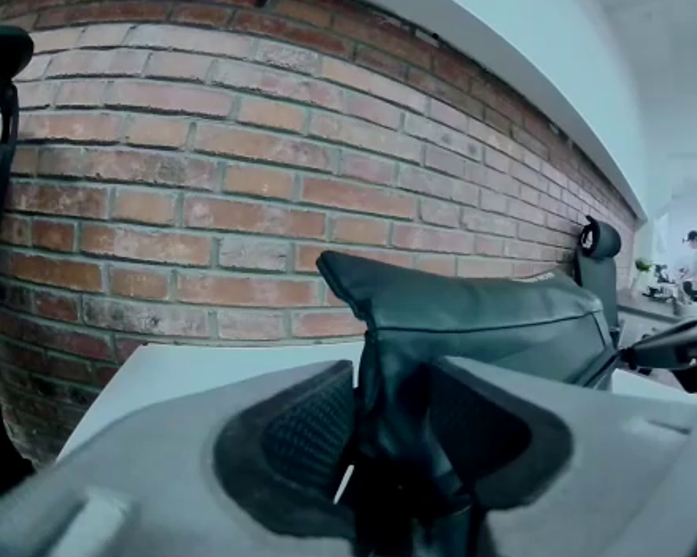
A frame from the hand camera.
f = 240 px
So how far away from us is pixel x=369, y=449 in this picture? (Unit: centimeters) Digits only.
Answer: 10.0
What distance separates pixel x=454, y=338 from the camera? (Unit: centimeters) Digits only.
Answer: 11.0
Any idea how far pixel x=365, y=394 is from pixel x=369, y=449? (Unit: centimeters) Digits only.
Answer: 2.7
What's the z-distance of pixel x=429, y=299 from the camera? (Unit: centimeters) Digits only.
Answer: 11.5
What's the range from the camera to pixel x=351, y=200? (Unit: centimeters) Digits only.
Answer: 41.1
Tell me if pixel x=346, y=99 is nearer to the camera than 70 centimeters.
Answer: Yes.
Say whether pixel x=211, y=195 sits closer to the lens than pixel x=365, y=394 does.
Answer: No.
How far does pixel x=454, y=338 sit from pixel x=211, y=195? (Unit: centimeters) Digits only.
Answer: 38.3
